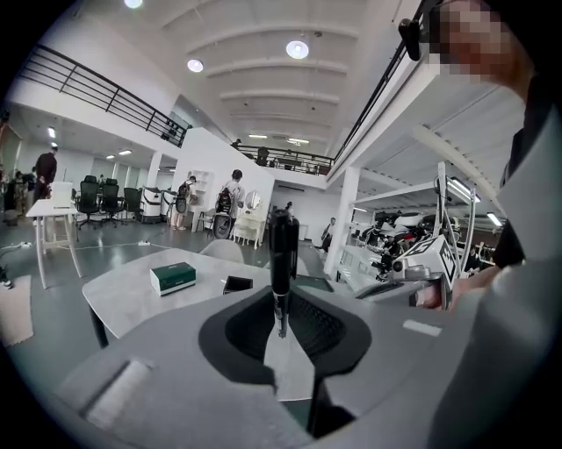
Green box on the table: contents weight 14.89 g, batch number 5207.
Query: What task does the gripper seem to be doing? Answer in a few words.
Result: Holding a black pen or marker
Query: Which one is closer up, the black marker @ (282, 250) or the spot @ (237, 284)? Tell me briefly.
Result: The black marker is in front.
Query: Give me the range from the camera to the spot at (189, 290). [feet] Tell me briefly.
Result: Around 1.4 ft.
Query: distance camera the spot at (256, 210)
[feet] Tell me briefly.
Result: It's 12.8 ft away.
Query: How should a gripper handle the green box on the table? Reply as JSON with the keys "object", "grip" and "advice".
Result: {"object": "green box", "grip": "gentle pinch across two opposite sides", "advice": "Lift it slowly and keep it level, without squeezing hard enough to crush it."}
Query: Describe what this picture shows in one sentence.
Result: A fisheye view from a gripper shows a dark pen-like object held upright above a pale table with a green box, inside a large white workshop-like room with a railed upper level, office chairs and several people.
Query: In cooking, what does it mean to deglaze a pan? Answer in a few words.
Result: Loosening browned bits with liquid
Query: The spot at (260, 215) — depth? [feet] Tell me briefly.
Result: I'd say 12.7 ft.
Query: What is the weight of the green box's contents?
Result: The contents of the green box weigh 14.89 g.
